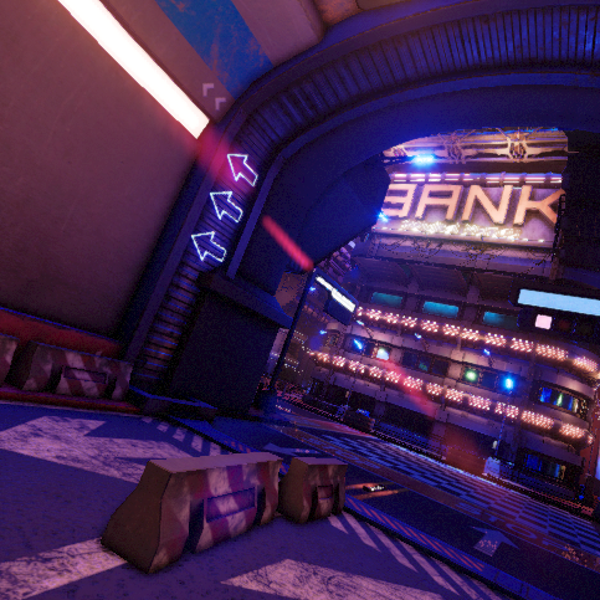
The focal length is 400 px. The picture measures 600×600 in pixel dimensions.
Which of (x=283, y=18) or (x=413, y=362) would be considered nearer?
(x=283, y=18)

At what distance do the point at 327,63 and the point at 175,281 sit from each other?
7677 mm

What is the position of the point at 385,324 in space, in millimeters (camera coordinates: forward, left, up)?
(33502, -7466, -2134)

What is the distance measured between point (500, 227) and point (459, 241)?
10.8ft

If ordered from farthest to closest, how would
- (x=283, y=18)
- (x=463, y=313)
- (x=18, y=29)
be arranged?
(x=463, y=313) > (x=283, y=18) > (x=18, y=29)

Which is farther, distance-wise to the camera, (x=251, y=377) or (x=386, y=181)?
(x=386, y=181)

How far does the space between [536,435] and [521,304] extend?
58.3 feet

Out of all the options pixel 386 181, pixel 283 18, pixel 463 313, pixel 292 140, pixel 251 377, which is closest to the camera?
pixel 283 18

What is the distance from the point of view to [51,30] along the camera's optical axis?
29.3ft

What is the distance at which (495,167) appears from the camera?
3603cm

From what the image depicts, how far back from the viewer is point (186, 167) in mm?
12369

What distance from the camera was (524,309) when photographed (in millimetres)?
12319

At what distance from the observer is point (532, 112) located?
11.9m

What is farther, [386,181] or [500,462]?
[500,462]

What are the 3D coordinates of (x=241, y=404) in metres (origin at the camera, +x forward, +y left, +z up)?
(14.63, 2.04, -3.78)

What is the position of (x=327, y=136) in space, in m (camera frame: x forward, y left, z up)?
(14.49, -1.06, 5.97)

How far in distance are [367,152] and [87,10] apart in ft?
31.0

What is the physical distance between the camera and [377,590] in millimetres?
4538

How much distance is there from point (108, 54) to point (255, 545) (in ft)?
35.8

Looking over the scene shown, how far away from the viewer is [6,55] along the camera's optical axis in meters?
8.44

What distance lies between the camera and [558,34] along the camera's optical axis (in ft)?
29.1

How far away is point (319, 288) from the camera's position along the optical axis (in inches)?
2677

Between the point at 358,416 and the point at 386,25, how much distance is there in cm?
2359
